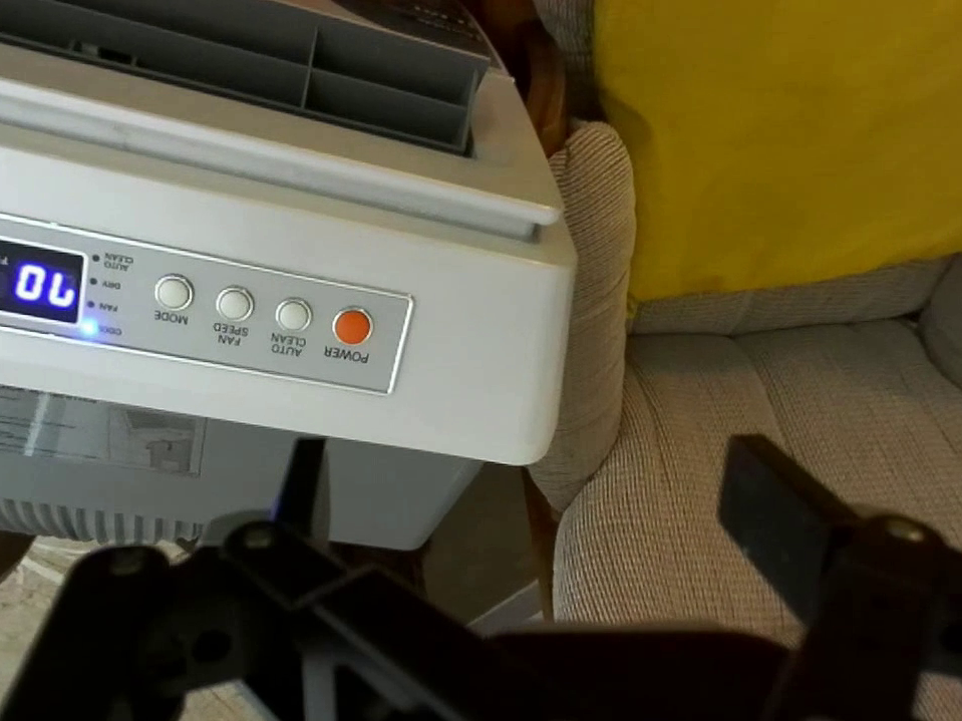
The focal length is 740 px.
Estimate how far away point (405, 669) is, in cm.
8.1
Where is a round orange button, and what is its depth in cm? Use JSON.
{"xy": [353, 324], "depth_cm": 33.1}
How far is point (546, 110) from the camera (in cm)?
53.4
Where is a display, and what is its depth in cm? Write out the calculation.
Position in the image: (28, 274)
Edges: (22, 315), (34, 244)
Span in the image = sqrt((34 - 22)^2 + (315 - 244)^2) = 72 px
True span: about 3.1 cm
Depth = focal length * true span / span in the image = 740 * 3.1 / 72 = 31.9 cm
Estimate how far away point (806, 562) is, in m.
0.129
